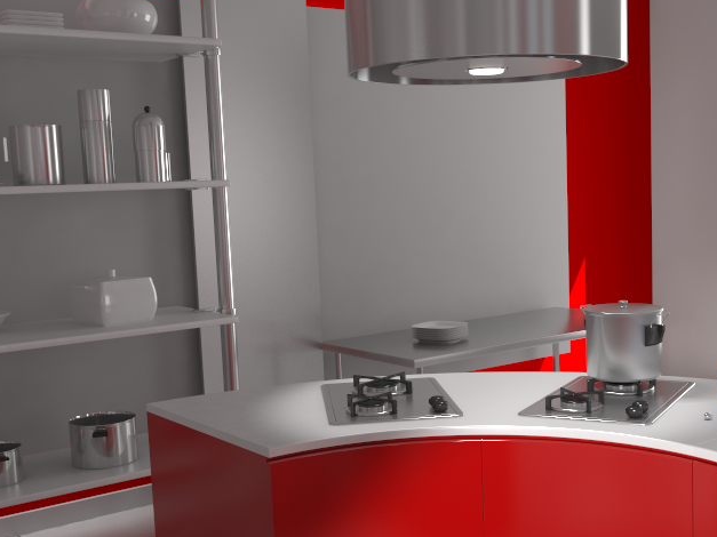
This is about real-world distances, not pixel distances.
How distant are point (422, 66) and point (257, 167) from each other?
2257 millimetres

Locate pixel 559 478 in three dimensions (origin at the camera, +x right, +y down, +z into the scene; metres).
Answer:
(0.42, 0.44, 2.10)

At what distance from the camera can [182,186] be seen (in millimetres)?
3700

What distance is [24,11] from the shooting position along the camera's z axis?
11.6 ft

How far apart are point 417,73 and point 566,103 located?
12.5 ft

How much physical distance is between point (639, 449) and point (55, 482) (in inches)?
89.6

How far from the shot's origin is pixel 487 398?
7.91ft

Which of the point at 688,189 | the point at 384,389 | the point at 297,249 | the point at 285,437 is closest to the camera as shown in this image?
the point at 285,437

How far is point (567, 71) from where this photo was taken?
257cm

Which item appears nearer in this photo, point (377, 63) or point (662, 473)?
point (662, 473)

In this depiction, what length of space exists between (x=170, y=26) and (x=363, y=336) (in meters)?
1.62

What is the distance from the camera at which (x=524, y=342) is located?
14.6ft

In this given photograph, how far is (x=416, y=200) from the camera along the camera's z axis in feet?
16.5

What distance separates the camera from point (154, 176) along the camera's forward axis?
146 inches

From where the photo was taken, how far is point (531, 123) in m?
5.45

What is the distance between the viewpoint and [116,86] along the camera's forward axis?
4149 mm

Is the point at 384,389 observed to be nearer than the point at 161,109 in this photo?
Yes

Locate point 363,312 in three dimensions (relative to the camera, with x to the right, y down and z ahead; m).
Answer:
(0.02, 0.21, 4.88)

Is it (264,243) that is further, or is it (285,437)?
(264,243)

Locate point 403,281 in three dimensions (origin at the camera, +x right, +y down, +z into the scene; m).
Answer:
(0.22, 0.07, 5.01)

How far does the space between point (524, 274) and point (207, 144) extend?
200cm

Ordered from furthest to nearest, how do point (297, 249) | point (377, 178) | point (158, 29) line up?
point (377, 178) > point (297, 249) > point (158, 29)

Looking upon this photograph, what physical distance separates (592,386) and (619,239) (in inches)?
163
